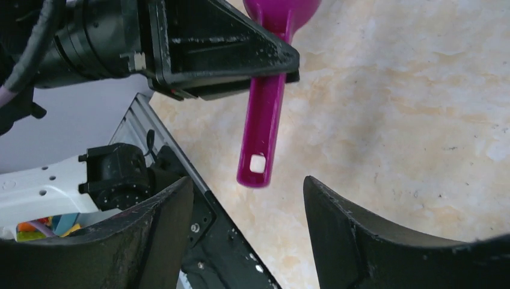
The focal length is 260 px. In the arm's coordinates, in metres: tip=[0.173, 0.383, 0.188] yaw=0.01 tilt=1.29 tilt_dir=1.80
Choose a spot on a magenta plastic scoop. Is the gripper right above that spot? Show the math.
Magenta plastic scoop: at (282, 15)
Spot straight below the gripper: (346, 210)
Gap right in the image ≈ 0.029 m (as if seen from straight overhead; perspective puts the point's pixel left of the landing spot)
Gap up in the image ≈ 0.104 m
Image right, in the arm's axes = (cos(yaw), sin(yaw)) = (cos(0.01), sin(0.01)) = (1.000, 0.010)
Image up, in the arm's axes = (-sin(yaw), cos(yaw)) = (-0.010, 1.000)
Move = gap right * image right + gap up * image up = 0.029 * (1.000, 0.010) + 0.104 * (-0.010, 1.000) = (0.028, 0.104) m
Goal = tip + move = (0.173, 0.383) + (0.028, 0.104) = (0.201, 0.487) m
Length of the move = sqrt(0.028^2 + 0.104^2) = 0.108 m
Lined up (within 0.02 m)? 0.108 >= 0.02, so no
